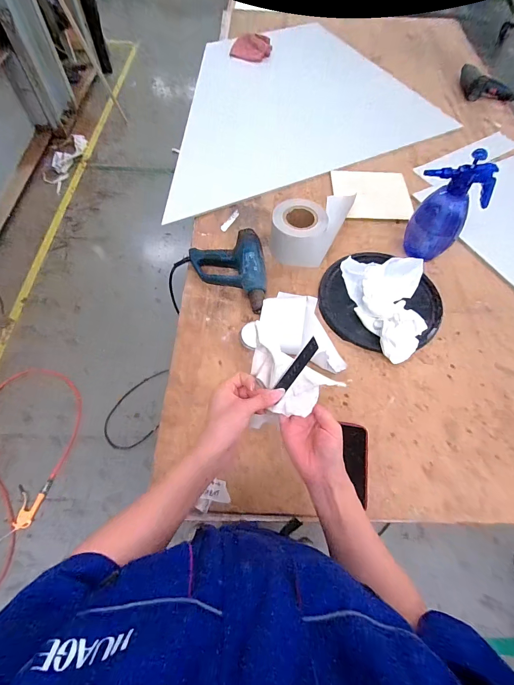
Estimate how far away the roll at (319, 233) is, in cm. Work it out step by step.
Edge pixels: (272, 214), (348, 213)
Physical span ≈ 21.6 cm
Apparent span = √((348 − 272)² + (214 − 213)²) = 76 px
Focal length ≈ 340 px
Depth = focal length × physical span ÷ apparent span = 340 × 21.6 ÷ 76 = 96.6 cm
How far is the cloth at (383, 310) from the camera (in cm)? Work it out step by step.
Edge pixels: (393, 257), (393, 364)
Physical span ≈ 27.4 cm
Apparent span = 364 − 257 = 107 px
Depth = focal length × physical span ÷ apparent span = 340 × 27.4 ÷ 107 = 87.1 cm
